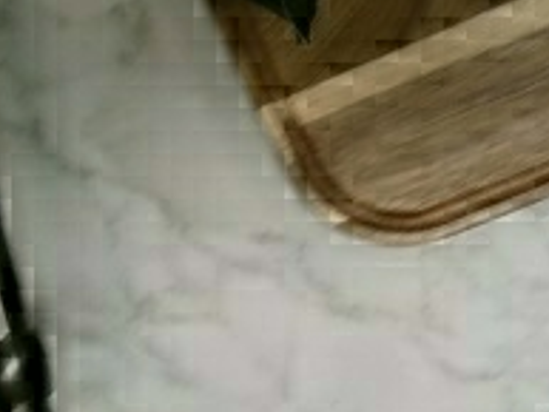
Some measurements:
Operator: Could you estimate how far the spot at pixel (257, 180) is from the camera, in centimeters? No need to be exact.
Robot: Close to 42 cm.
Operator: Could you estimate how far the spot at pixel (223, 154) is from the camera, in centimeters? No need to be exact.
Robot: Close to 42 cm.
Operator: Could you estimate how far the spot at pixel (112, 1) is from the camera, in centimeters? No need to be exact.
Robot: Close to 43 cm.
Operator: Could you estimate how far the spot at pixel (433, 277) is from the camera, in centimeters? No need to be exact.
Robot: Close to 42 cm.
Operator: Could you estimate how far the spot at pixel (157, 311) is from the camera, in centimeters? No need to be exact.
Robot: Close to 43 cm.
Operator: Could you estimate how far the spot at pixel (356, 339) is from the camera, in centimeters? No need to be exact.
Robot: Close to 42 cm.
